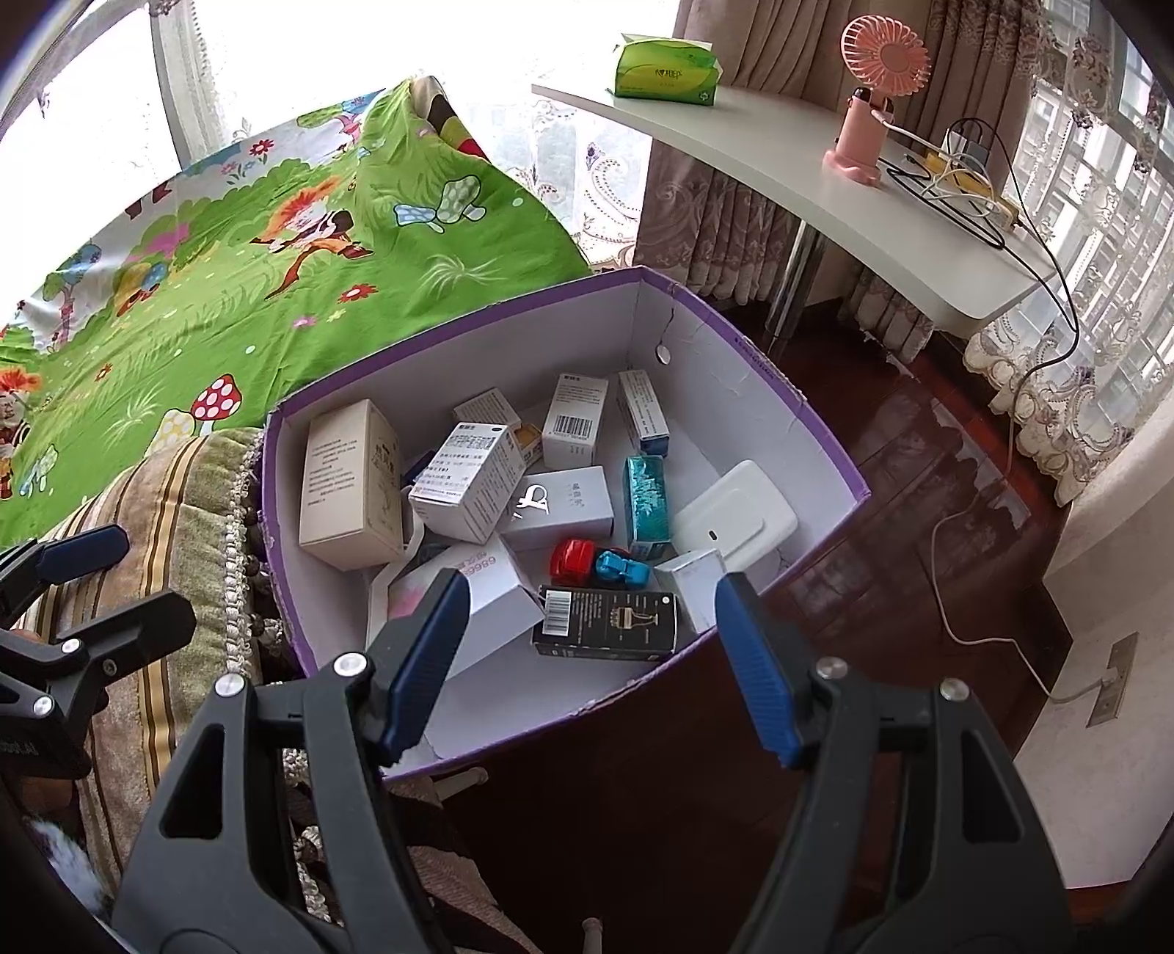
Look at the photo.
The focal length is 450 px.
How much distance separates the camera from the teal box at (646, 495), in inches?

about 12.2 in

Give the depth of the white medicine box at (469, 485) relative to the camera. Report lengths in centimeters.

about 24.7 cm

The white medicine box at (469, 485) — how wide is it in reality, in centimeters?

about 5.5 cm

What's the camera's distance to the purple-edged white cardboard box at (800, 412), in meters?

about 0.258 m

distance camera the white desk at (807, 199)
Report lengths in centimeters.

about 25.8 cm

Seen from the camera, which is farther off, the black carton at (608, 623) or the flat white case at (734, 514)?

the flat white case

